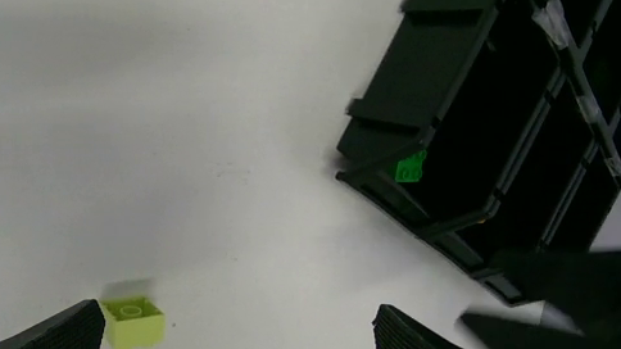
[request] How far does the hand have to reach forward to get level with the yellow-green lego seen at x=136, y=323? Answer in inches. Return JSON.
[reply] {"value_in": 3.0}
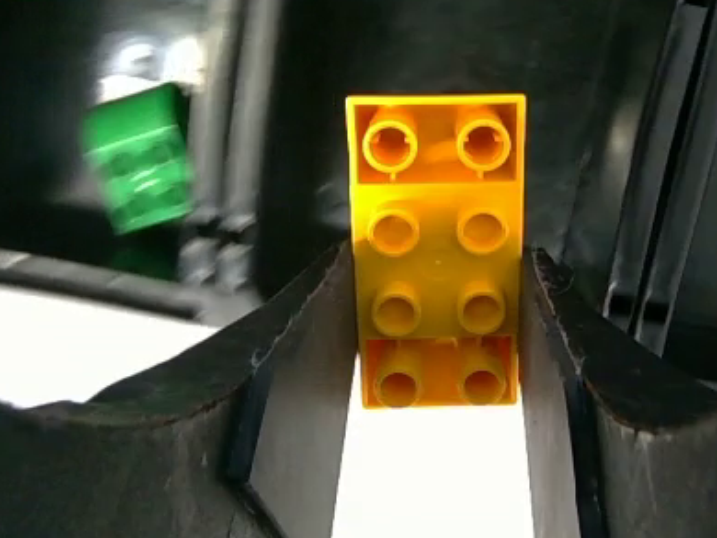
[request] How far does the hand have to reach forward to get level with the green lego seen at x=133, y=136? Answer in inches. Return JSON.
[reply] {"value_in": 3.6}
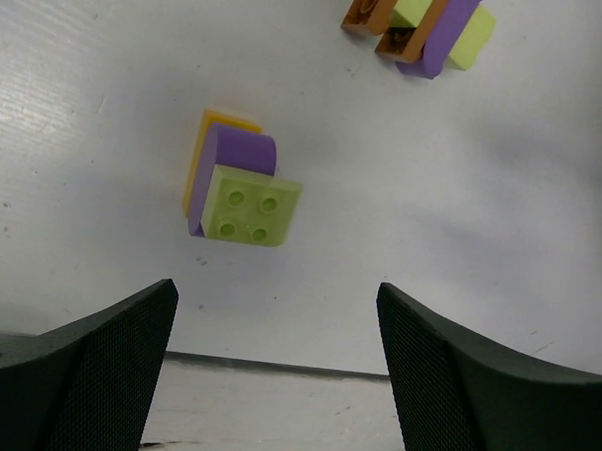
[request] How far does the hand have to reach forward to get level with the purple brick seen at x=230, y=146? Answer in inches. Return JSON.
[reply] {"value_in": 2.9}
